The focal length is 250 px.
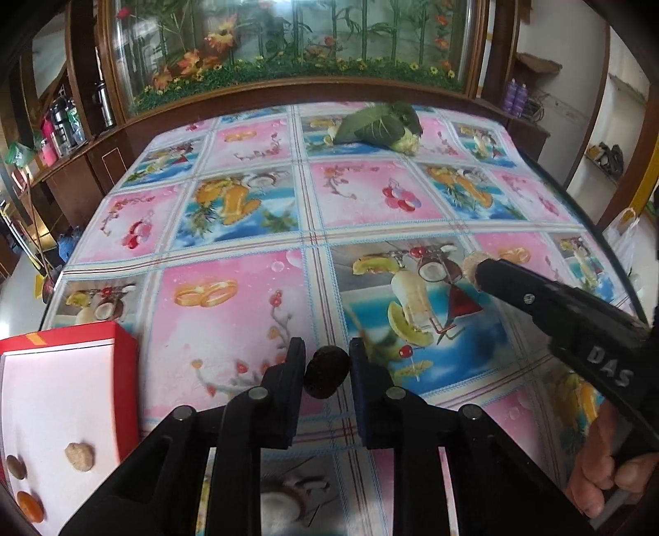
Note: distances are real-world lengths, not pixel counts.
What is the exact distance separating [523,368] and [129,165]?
1.563 m

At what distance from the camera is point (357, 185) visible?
26.6 cm

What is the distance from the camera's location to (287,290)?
182 millimetres

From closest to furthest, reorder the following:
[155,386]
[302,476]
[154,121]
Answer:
[302,476], [155,386], [154,121]

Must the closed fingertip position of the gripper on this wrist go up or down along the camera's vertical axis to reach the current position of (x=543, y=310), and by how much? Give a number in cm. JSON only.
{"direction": "up", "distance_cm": 2.1}

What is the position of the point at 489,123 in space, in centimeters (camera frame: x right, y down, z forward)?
(36.3, -34.7, 40.3)

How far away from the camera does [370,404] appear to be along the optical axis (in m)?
0.072

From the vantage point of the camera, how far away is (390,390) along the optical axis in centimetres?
7.6

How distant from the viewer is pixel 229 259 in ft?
0.652

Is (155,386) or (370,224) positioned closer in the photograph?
(155,386)

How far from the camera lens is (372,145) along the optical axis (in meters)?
0.337

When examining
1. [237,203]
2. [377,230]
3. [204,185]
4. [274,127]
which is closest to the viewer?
[377,230]

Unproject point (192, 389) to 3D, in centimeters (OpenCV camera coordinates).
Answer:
(-8.6, 7.0, 13.5)

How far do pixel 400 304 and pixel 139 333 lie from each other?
0.655 ft

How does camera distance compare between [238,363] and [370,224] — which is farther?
[370,224]

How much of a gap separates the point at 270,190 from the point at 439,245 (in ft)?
0.593

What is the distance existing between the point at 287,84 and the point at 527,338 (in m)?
1.161

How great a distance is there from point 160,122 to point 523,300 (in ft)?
4.470

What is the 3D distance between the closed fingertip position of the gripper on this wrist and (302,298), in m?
0.054

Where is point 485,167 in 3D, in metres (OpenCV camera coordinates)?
(0.263, -0.185, 0.332)

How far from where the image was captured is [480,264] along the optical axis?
0.409 ft

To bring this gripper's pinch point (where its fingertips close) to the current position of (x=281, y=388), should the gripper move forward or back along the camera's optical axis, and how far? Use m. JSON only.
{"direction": "back", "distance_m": 0.050}

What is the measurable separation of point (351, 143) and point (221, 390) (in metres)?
0.352

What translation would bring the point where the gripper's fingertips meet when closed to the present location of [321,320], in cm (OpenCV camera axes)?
(-0.3, -0.8, 3.7)

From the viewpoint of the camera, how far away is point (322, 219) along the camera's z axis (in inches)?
8.98

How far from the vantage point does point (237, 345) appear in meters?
0.155

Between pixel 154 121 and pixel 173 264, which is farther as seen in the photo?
pixel 154 121
